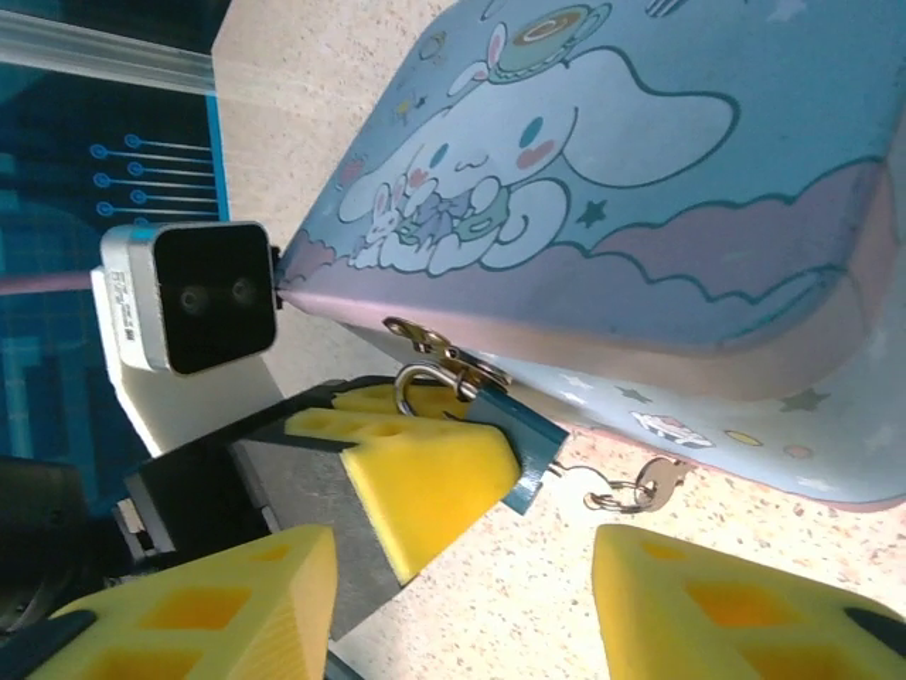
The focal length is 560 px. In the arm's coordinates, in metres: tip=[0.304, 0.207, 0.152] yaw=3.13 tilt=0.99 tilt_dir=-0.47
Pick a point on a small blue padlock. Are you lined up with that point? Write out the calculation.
Small blue padlock: at (535, 437)
Where the gripper would land if lowered straight down: (820, 431)
Error right in the image: about -0.021 m
Error up in the image: about 0.010 m
Image right, in the arm's axes = (cos(yaw), sin(yaw)) = (cos(3.13), sin(3.13)) = (-1.000, 0.012)
Image up, in the arm's axes = (-sin(yaw), cos(yaw)) = (-0.012, -1.000)
Move = error right * image right + error up * image up = -0.021 * (-1.000, 0.012) + 0.010 * (-0.012, -1.000) = (0.021, -0.010) m
Target = tip + move = (0.304, 0.207) + (0.021, -0.010) = (0.325, 0.197) m
Distance to move = sqrt(0.021^2 + (-0.010)^2) = 0.023 m
Lined up (within 0.02 m)? 0.023 >= 0.02, so no
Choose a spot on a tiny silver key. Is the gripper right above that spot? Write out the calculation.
Tiny silver key: at (660, 480)
Where the gripper would land if lowered straight down: (820, 431)
Error right in the image: about -0.058 m
Error up in the image: about -0.031 m
Image right, in the arm's axes = (cos(yaw), sin(yaw)) = (cos(3.13), sin(3.13)) = (-1.000, 0.012)
Image up, in the arm's axes = (-sin(yaw), cos(yaw)) = (-0.012, -1.000)
Move = error right * image right + error up * image up = -0.058 * (-1.000, 0.012) + (-0.031) * (-0.012, -1.000) = (0.058, 0.030) m
Target = tip + move = (0.304, 0.207) + (0.058, 0.030) = (0.362, 0.237) m
Distance to move = sqrt(0.058^2 + 0.030^2) = 0.065 m
Lined up (within 0.02 m)? 0.065 >= 0.02, so no
